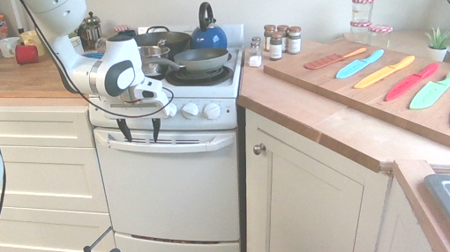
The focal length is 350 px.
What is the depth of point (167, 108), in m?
0.996
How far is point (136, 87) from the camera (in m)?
0.953
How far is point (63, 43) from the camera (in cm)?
82.7
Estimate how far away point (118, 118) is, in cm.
104.6
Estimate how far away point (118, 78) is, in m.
0.846
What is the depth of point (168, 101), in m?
1.010
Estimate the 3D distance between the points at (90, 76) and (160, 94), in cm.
21.2
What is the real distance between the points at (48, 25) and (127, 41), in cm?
23.6
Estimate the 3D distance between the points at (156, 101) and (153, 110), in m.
0.034
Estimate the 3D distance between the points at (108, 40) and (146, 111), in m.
0.238
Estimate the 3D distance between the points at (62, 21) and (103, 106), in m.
0.389
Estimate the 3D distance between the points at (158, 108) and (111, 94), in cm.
17.9
